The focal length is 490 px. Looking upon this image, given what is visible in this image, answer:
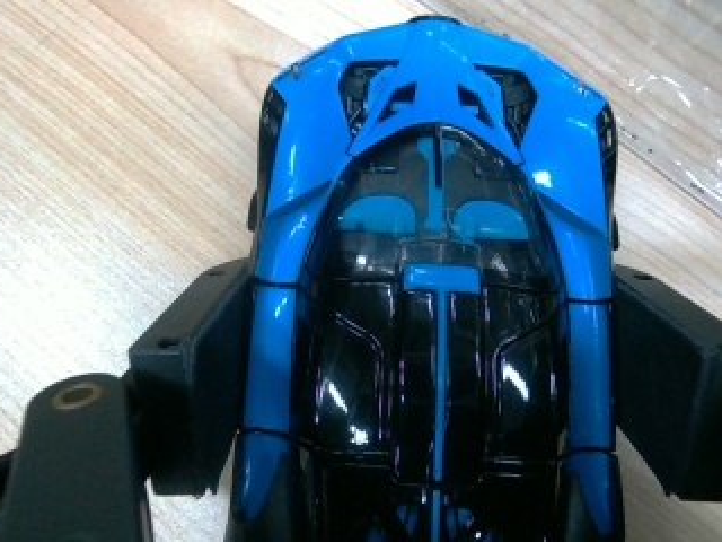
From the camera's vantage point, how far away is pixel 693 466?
6.6cm

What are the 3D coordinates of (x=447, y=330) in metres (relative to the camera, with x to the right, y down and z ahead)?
(0.012, 0.008, 0.068)

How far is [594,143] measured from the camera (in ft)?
0.296

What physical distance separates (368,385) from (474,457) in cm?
1.7

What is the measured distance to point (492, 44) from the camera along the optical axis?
102 mm

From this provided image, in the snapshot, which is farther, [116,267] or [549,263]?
[116,267]

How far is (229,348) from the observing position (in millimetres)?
72

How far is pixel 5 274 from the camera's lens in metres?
0.111

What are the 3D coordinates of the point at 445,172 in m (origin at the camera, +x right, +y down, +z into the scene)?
(0.014, -0.016, 0.079)

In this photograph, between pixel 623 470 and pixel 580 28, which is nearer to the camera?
pixel 623 470

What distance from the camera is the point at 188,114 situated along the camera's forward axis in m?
0.120

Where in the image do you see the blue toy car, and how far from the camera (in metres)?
[436, 226], 0.075 metres

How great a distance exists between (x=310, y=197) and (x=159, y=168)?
0.057 metres

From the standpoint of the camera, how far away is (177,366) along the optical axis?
62mm

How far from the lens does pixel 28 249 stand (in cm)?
11.3

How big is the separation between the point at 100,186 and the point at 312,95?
61 millimetres

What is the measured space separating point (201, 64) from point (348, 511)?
0.108m

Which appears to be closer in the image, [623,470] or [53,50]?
[623,470]
